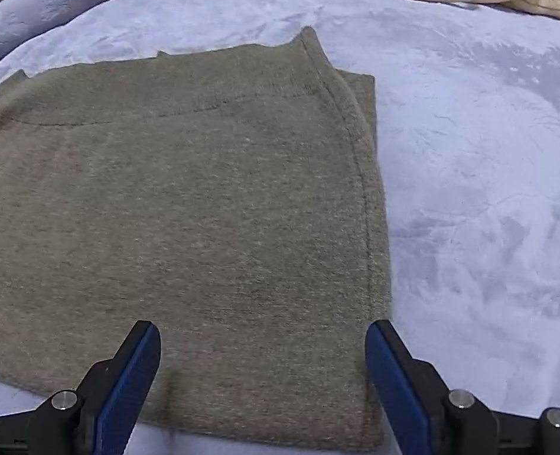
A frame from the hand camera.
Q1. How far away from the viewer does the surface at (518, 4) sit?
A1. 0.395 meters

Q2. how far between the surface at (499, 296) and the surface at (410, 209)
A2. 0.071 meters

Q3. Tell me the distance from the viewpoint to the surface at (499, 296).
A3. 0.163 meters

